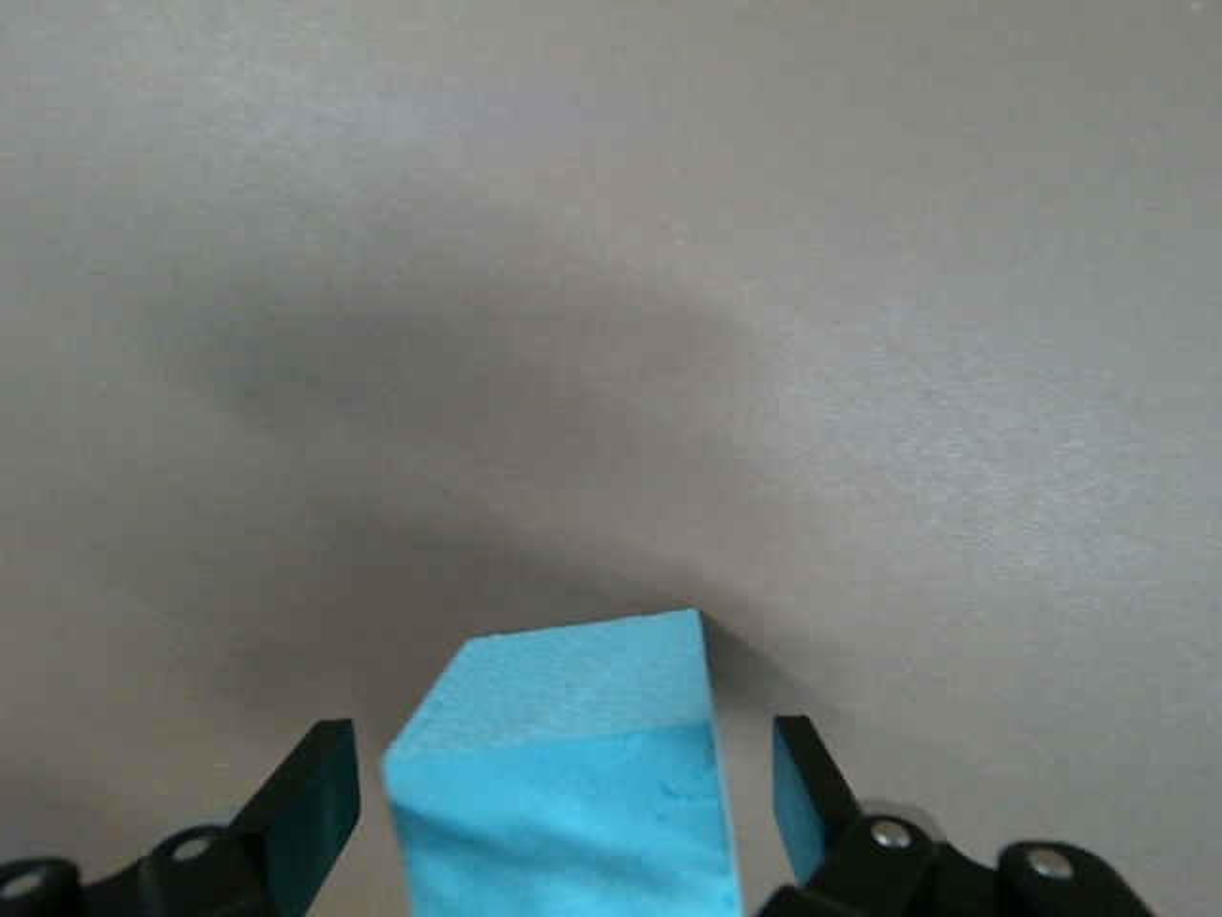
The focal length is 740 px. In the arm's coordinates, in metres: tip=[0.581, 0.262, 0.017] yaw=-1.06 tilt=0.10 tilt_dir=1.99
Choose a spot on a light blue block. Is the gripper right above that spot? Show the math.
Light blue block: at (554, 772)
Where the gripper would land: (567, 730)
Error right in the image: about 0.005 m
Error up in the image: about 0.011 m, ignoring height (the point only appears below the landing spot because of the viewpoint)
Image right, in the arm's axes = (cos(yaw), sin(yaw)) = (cos(-1.06), sin(-1.06)) = (0.489, -0.872)
Image up, in the arm's axes = (-sin(yaw), cos(yaw)) = (0.872, 0.489)
Move = error right * image right + error up * image up = 0.005 * (0.489, -0.872) + 0.011 * (0.872, 0.489) = (0.012, 0.001) m
New position = tip + move = (0.581, 0.262) + (0.012, 0.001) = (0.593, 0.263) m
Length of the move = sqrt(0.012^2 + 0.001^2) = 0.012 m
Lined up (within 0.02 m)? 0.012 < 0.02, so yes
